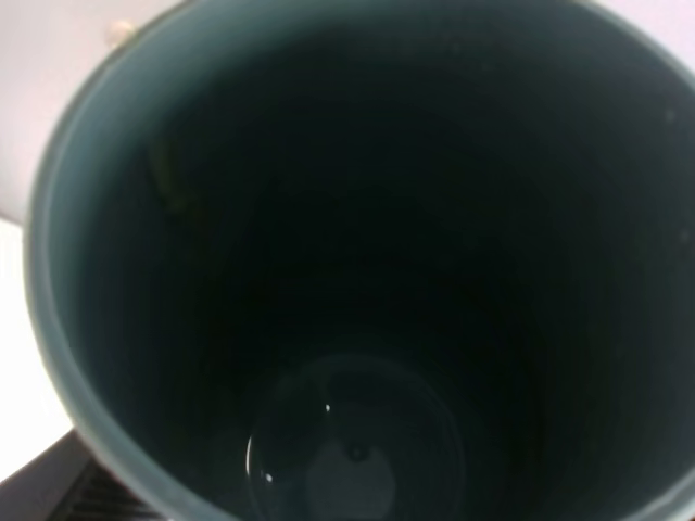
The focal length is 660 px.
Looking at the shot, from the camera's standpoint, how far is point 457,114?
11.2 centimetres

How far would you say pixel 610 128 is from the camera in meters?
0.099

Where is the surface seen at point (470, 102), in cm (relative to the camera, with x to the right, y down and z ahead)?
(2.0, -2.6, 10.9)

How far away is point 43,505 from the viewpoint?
0.251ft

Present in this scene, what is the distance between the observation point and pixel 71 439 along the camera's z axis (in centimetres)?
9.2

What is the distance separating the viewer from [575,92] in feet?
0.327

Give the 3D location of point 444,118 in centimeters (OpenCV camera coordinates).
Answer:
(1.6, -2.5, 11.4)

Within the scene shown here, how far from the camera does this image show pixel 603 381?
0.109m

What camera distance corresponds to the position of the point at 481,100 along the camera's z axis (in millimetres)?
108

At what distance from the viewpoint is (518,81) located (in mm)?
102

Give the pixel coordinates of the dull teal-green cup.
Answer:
[64,327]
